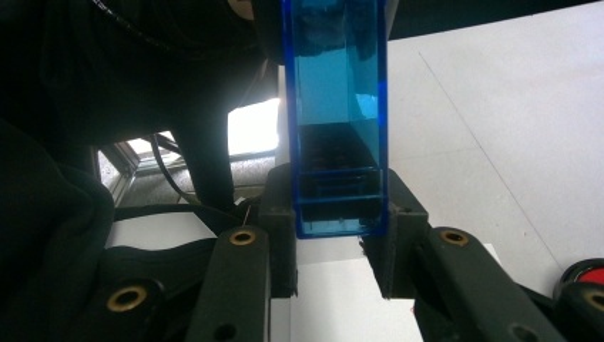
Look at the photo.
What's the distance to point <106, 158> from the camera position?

roughly 1442 millimetres

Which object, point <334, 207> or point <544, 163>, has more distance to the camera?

point <544, 163>

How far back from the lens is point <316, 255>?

roughly 242 millimetres

